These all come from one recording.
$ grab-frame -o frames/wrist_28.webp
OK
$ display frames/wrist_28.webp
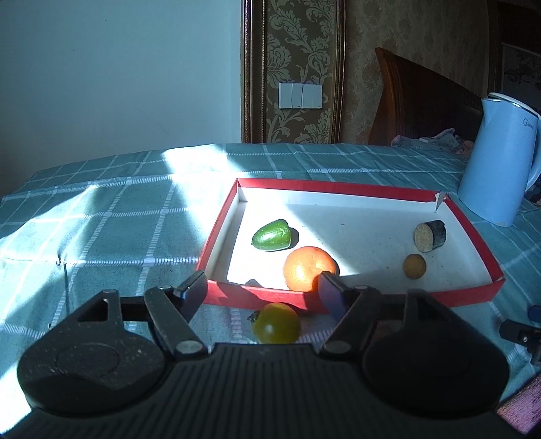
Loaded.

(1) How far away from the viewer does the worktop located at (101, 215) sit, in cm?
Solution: Roughly 31.4 cm.
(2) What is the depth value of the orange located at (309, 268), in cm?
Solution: Roughly 20.0 cm.
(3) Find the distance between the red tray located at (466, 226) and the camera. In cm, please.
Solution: Roughly 25.6 cm.
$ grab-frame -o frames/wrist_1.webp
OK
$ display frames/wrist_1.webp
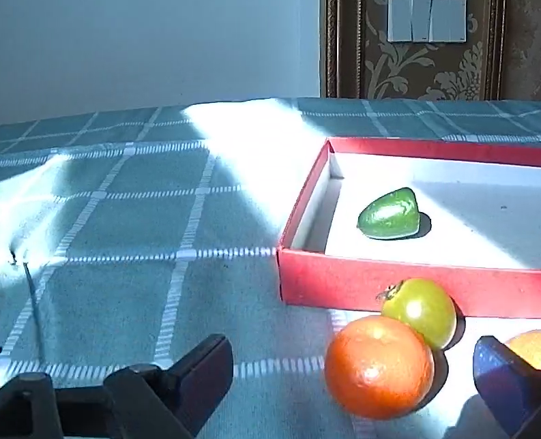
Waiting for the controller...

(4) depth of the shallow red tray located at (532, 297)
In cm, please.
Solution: Roughly 22.9 cm.
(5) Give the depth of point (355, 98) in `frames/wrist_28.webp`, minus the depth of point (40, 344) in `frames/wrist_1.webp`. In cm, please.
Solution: 71.1 cm.
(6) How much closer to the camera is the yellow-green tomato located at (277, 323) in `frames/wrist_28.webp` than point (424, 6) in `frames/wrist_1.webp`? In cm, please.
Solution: 69.2 cm.
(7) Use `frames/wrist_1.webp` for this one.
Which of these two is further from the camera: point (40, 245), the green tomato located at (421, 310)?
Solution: Point (40, 245).
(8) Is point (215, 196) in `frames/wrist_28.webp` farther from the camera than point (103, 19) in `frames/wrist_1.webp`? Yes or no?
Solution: No.
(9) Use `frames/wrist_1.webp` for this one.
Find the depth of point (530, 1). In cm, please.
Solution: Roughly 96.9 cm.
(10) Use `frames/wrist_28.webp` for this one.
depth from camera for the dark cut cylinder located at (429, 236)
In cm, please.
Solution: Roughly 24.1 cm.
